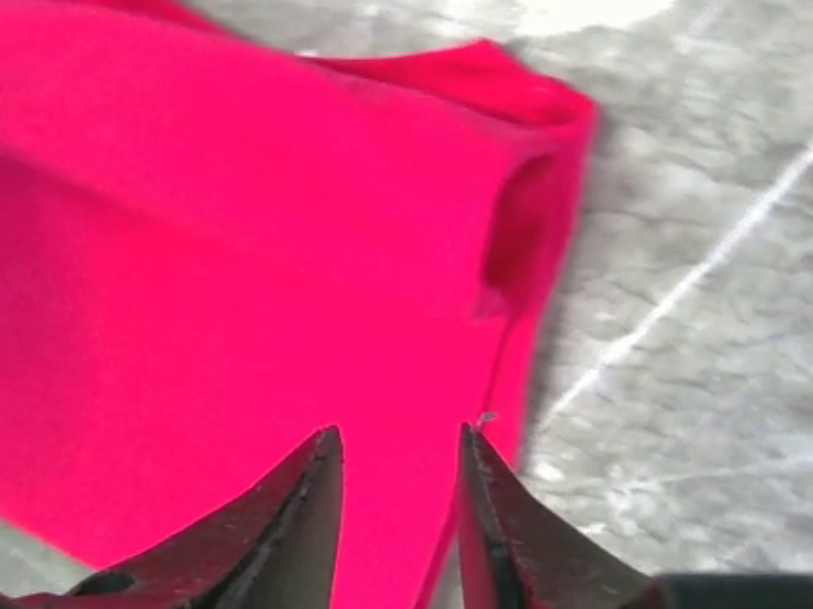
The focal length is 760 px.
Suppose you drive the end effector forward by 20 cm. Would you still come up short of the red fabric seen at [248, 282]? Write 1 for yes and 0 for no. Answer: 0
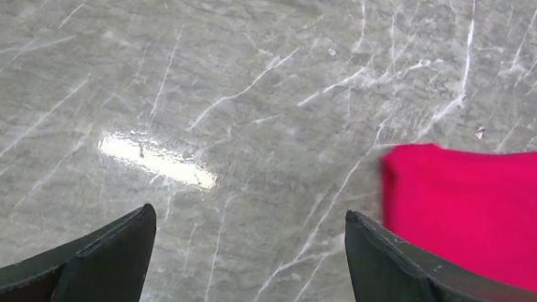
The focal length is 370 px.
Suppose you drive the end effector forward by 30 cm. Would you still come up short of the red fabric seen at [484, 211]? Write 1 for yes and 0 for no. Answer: 0
